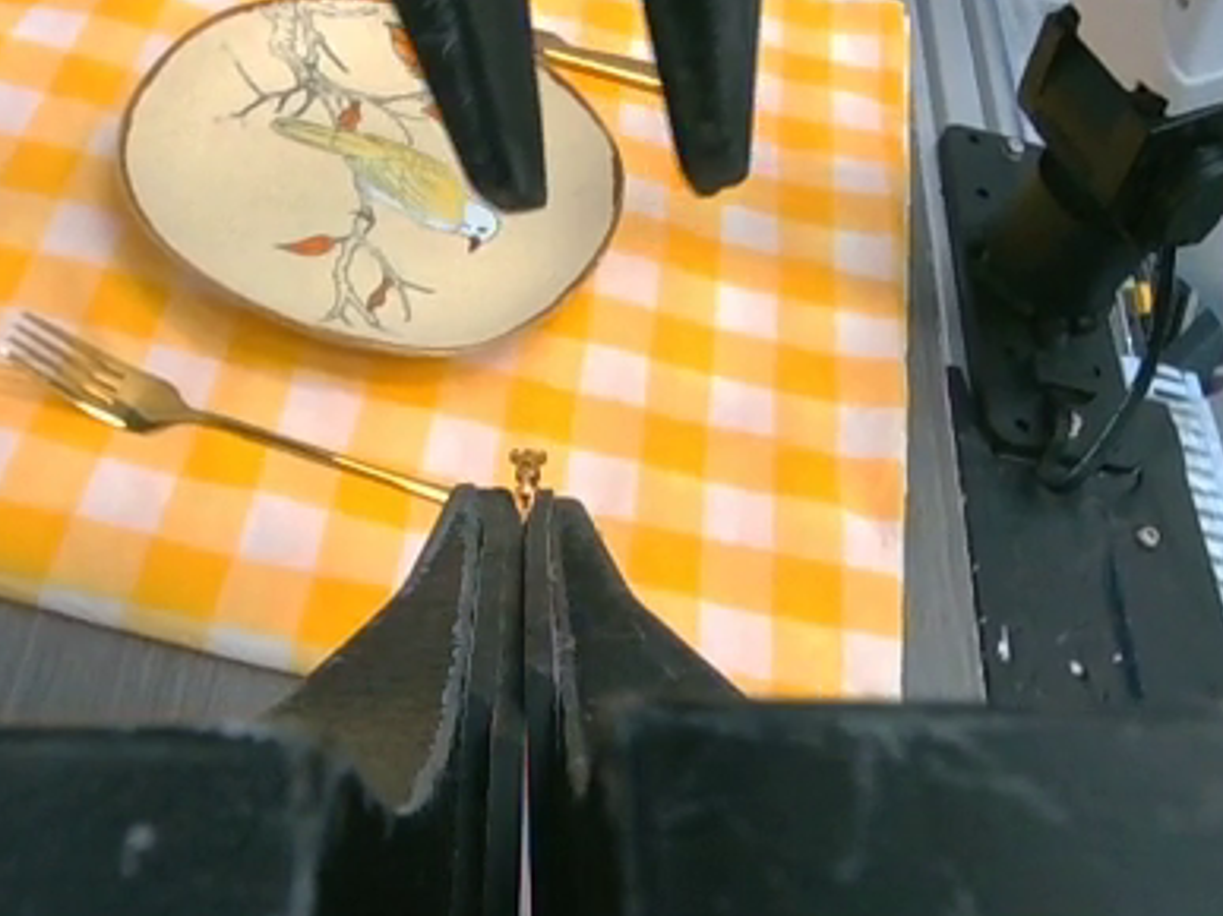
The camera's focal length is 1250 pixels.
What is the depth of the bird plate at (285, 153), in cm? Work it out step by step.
Physical size ≈ 19.2 cm
Edges: (143, 83), (590, 267)
Size in the image = √((590 - 143)² + (267 - 83)²) = 483 px
Depth = focal length · physical size / size in the image = 1250 · 19.2 / 483 = 49.7 cm
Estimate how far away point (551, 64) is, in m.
0.589
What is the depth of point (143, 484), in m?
0.407
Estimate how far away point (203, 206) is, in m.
0.472
